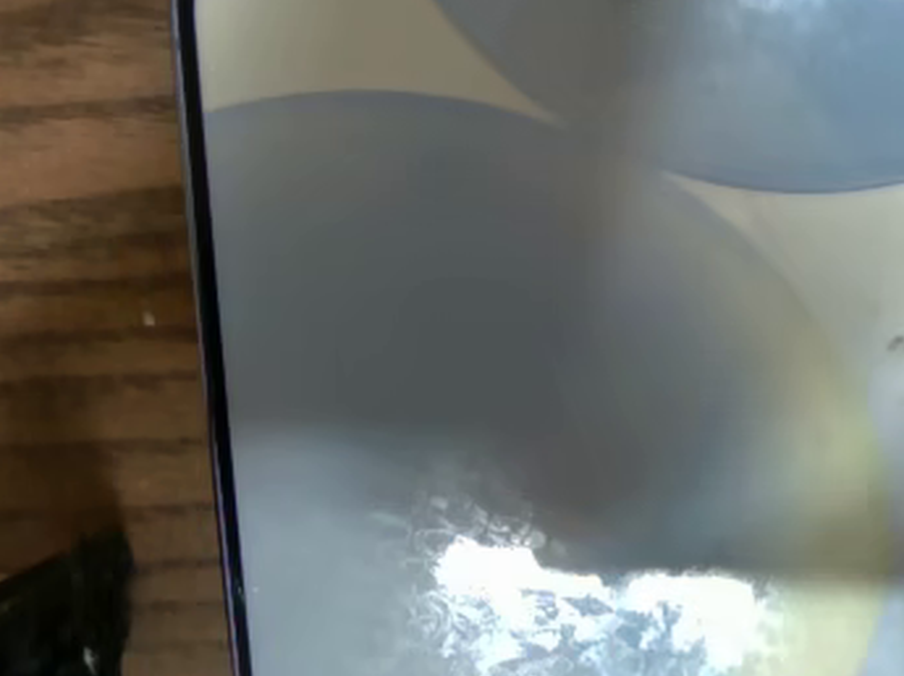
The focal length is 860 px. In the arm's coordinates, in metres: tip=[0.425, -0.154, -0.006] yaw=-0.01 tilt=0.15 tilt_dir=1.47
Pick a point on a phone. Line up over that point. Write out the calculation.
Phone: pixel (627, 145)
Going straight down, the gripper lands at: (525, 593)
Error right in the image ≈ 0.008 m
Error up in the image ≈ 0.051 m
Image right, in the arm's axes = (cos(yaw), sin(yaw)) = (cos(-0.01), sin(-0.01)) = (1.000, -0.010)
Image up, in the arm's axes = (-sin(yaw), cos(yaw)) = (0.010, 1.000)
Move = error right × image right + error up × image up = 0.008 × (1.000, -0.010) + 0.051 × (0.010, 1.000) = (0.009, 0.051) m
Goal = tip + move = (0.425, -0.154) + (0.009, 0.051) = (0.434, -0.103) m
Length of the move = √(0.009² + 0.051²) = 0.052 m
Lined up already (within 0.02 m)? 0.052 ≥ 0.02, so no
